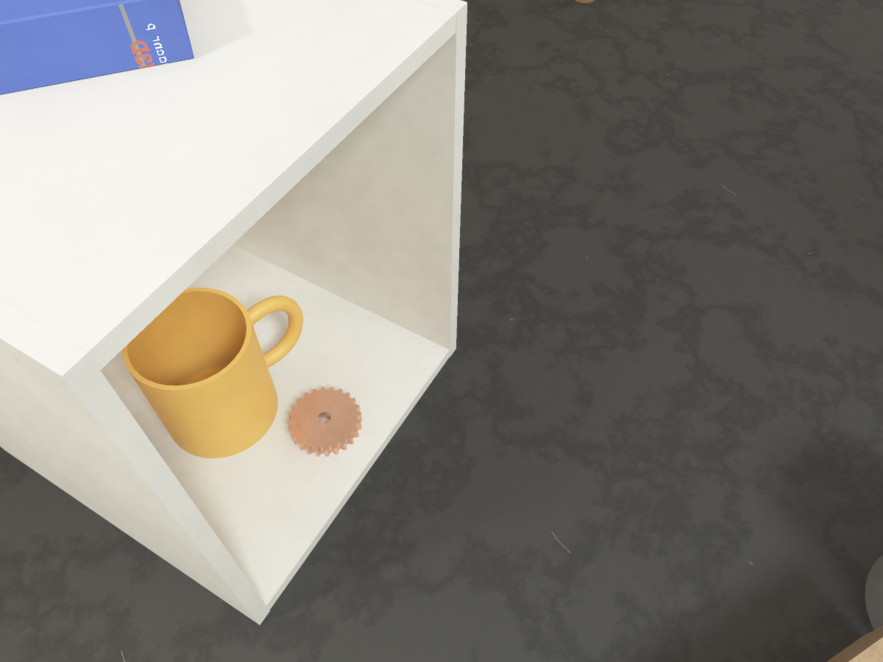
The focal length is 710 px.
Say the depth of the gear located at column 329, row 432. 0.468 metres
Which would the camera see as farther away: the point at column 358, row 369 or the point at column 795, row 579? the point at column 358, row 369
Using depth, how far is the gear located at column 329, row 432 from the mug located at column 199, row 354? 0.108 metres
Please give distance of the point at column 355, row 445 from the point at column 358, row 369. 0.061 metres
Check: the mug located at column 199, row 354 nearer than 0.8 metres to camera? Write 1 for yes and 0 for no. 1
